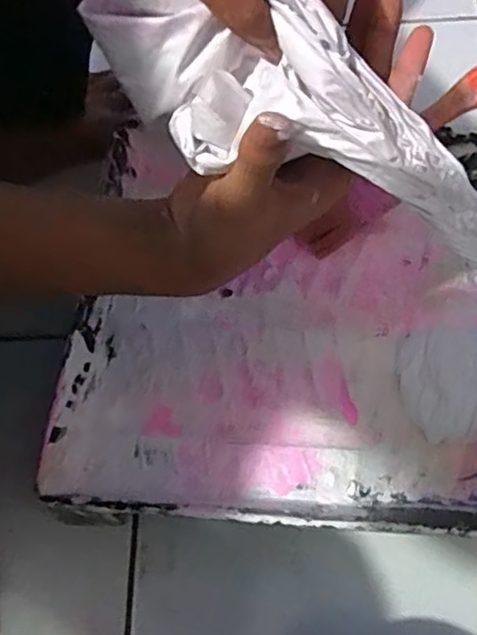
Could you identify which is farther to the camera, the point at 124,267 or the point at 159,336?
the point at 159,336

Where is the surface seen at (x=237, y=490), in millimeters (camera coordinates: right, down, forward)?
(3, 119, 421)

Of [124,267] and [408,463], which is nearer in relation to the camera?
[124,267]

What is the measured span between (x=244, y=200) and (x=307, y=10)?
8.4 cm

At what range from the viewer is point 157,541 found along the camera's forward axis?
1.482 ft

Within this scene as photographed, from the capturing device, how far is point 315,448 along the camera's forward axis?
1.381 ft

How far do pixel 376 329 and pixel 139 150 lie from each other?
233mm

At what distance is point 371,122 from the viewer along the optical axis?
262mm

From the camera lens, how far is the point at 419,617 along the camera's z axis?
400mm

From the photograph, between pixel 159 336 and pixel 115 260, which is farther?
pixel 159 336

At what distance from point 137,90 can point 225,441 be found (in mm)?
242

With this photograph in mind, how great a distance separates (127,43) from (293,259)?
22.3cm

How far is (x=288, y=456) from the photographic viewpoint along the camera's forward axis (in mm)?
422

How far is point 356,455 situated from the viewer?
417 millimetres

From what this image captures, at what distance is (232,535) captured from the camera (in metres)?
0.443

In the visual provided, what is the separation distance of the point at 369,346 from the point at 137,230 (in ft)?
0.646

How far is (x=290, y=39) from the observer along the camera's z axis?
0.251m

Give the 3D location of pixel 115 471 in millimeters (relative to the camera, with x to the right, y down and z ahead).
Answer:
(-78, 105, 434)

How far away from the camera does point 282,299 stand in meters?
0.457

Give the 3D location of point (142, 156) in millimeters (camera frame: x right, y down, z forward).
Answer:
(-71, -127, 494)

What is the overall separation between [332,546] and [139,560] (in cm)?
13.7
